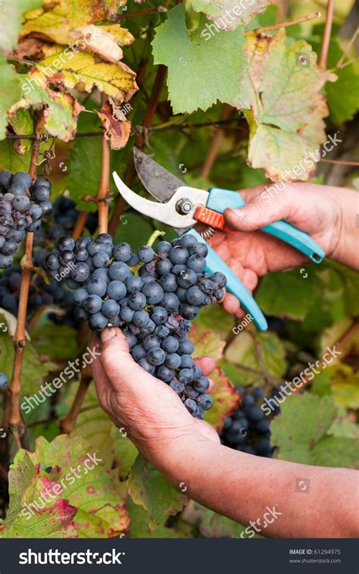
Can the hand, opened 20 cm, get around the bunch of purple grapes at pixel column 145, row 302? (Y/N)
Y.
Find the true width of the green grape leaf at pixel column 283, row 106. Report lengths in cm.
8.3
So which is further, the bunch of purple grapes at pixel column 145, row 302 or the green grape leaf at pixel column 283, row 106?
green grape leaf
